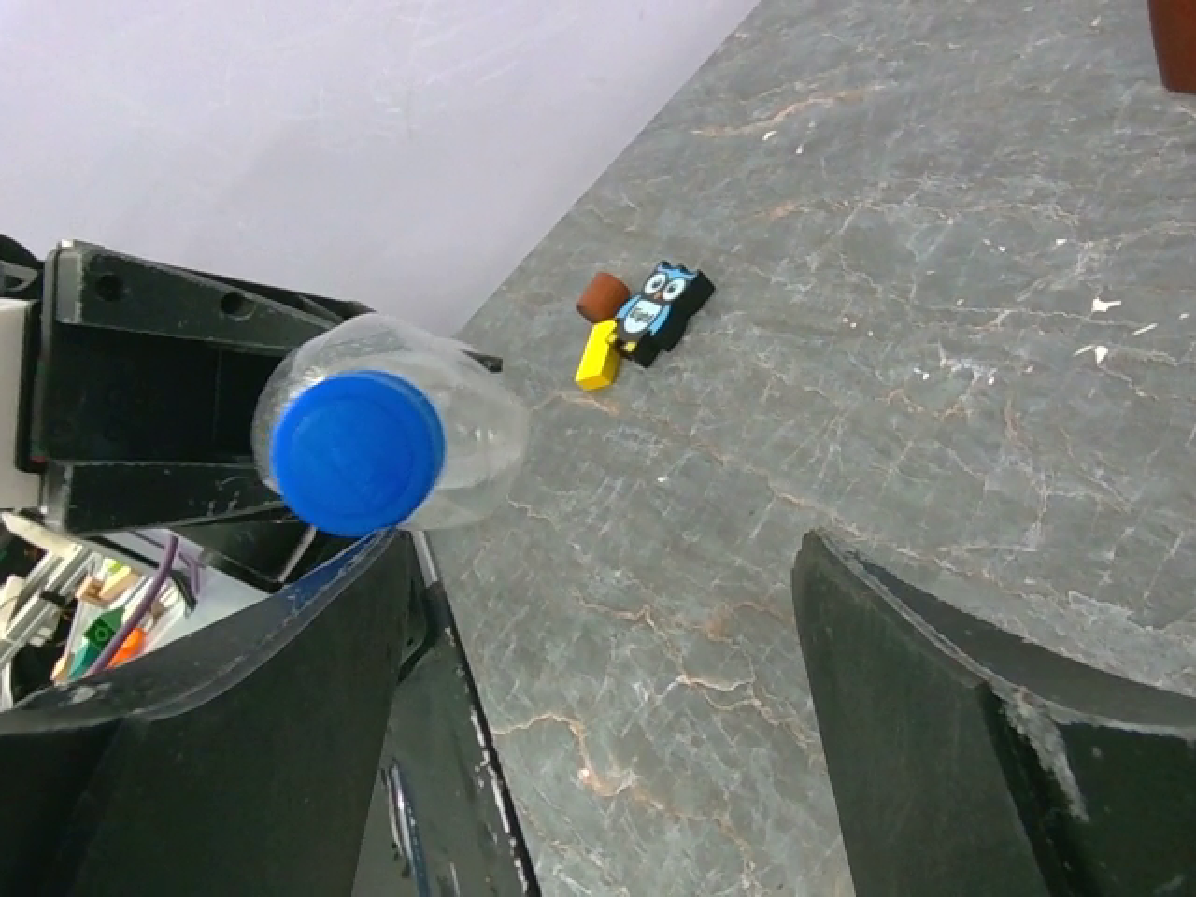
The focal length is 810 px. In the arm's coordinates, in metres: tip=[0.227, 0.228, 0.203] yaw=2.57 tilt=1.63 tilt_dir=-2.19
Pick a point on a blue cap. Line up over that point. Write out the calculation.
Blue cap: at (357, 434)
Going straight down, the gripper lands at: (972, 826)
Error right in the image ≈ -0.023 m
Error up in the image ≈ 0.010 m
Image right, in the arm's axes = (cos(yaw), sin(yaw)) = (cos(2.57), sin(2.57)) = (-0.841, 0.541)
Image up, in the arm's axes = (-sin(yaw), cos(yaw)) = (-0.541, -0.841)
Move = error right · image right + error up · image up = -0.023 · (-0.841, 0.541) + 0.010 · (-0.541, -0.841) = (0.014, -0.021) m
New position = tip + move = (0.227, 0.228) + (0.014, -0.021) = (0.241, 0.207) m
Distance to move = √(0.014² + (-0.021)²) = 0.025 m
Lined up to begin with (within 0.02 m)? 0.025 ≥ 0.02, so no
